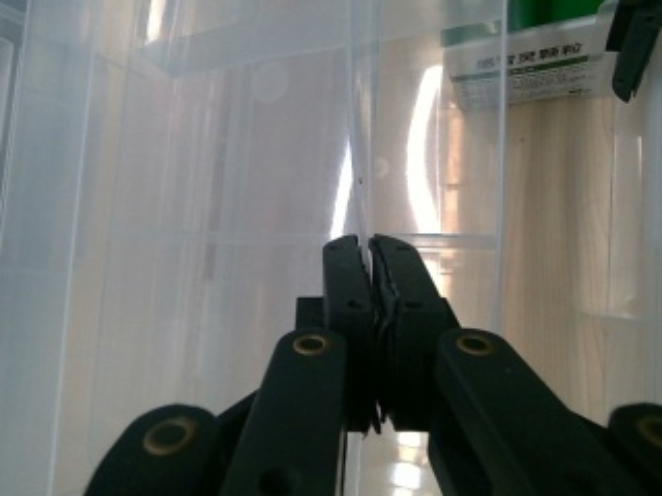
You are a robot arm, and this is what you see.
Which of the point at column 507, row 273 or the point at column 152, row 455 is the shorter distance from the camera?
The point at column 152, row 455 is nearer.

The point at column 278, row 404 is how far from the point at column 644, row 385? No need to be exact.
0.25 metres

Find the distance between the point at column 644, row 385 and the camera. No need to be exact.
About 0.23 metres from the camera.

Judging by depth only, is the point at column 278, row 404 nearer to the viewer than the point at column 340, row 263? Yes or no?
Yes.

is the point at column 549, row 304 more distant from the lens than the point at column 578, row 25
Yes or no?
Yes.

